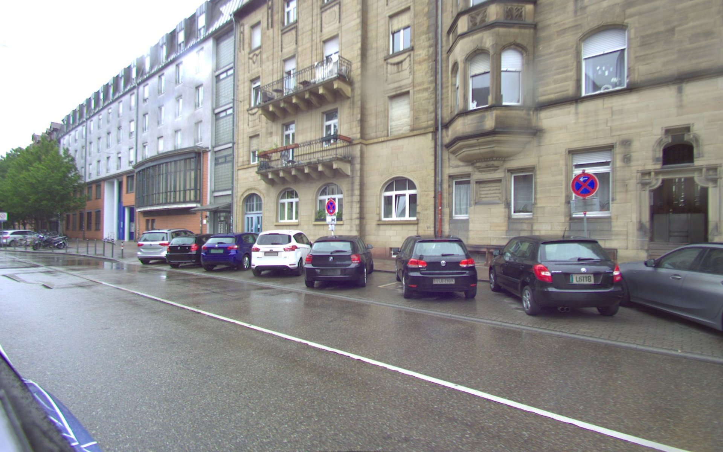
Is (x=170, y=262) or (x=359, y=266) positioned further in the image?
(x=170, y=262)

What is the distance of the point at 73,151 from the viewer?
54077 mm

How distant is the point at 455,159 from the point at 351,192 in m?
5.25

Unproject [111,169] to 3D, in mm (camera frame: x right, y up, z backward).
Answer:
(-27642, 6115, -42545)

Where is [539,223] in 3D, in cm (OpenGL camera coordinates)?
(619, 5, -1265)

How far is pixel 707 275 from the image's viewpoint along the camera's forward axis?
5.95m

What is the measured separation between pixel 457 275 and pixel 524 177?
715 cm

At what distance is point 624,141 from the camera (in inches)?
440

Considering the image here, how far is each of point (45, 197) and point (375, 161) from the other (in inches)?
1642

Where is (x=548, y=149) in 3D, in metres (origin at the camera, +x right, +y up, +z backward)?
(6.43, 2.45, -12.55)

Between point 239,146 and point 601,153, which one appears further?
point 239,146

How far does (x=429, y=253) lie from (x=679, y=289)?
173 inches

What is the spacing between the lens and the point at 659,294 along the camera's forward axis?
684 centimetres

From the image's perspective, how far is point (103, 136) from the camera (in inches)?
1773

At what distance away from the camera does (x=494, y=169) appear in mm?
13620

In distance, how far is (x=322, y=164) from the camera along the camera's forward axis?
17.8 metres

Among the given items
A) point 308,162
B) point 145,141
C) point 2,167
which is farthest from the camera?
point 2,167

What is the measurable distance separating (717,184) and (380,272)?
9791mm

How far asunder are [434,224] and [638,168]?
22.5ft

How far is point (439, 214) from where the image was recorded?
49.6ft

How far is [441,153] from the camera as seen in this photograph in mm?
15061

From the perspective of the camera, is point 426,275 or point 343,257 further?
point 343,257

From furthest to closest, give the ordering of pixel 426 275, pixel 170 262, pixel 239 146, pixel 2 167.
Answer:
pixel 2 167 → pixel 239 146 → pixel 170 262 → pixel 426 275
